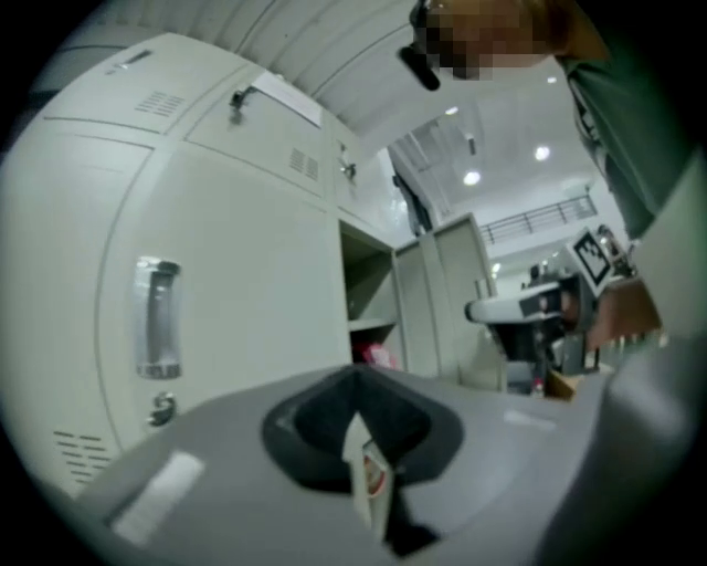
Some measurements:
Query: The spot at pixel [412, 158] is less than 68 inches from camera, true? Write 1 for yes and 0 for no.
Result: 0
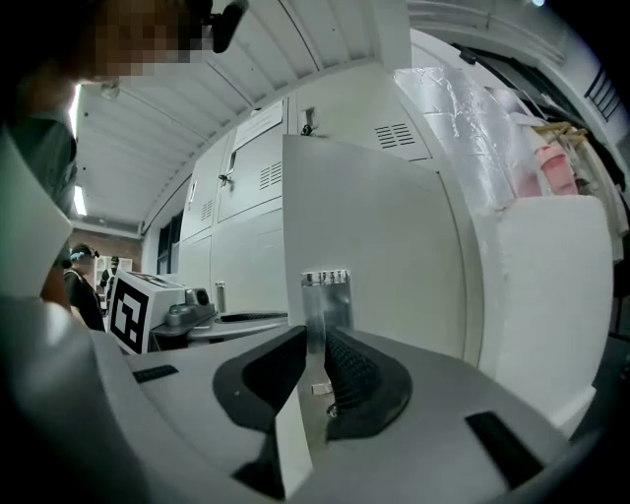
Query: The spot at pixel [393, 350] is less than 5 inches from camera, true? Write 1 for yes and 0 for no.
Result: 1
